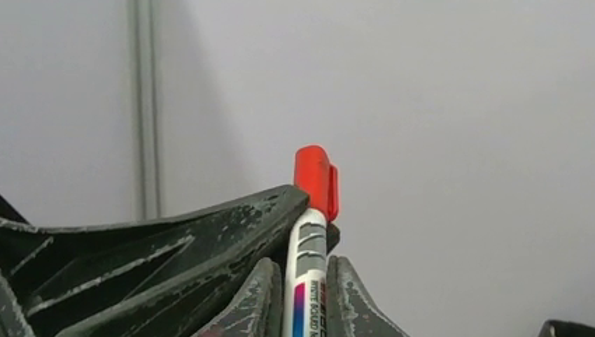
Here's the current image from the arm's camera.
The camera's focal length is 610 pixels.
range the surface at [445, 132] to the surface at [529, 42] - 13.9 centimeters
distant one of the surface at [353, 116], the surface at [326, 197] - The surface at [353, 116]
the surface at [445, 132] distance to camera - 73.0 centimeters
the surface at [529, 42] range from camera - 67.9 centimeters
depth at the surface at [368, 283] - 78.7 centimeters
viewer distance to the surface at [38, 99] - 76.0 centimeters
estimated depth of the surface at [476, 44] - 70.5 centimeters
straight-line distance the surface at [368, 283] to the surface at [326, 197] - 62.6 centimeters
